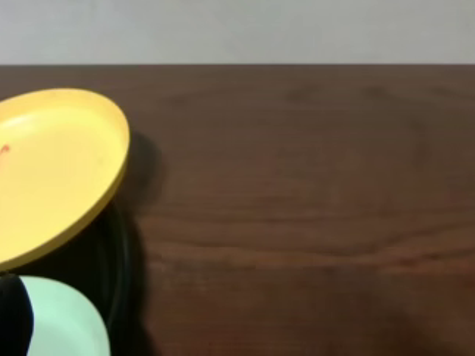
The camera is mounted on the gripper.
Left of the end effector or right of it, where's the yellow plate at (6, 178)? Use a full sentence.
Relative to my fingers, the yellow plate at (6, 178) is on my left.
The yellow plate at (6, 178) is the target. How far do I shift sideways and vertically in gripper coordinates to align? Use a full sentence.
Aligning the claw with the yellow plate at (6, 178) in the gripper's own frame takes 19.5 centimeters to the left and 11.7 centimeters down.
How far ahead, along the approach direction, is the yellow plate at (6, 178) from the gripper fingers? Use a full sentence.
The yellow plate at (6, 178) lies ahead of the gripper tips, along the gripper axis, by 25.3 centimeters.
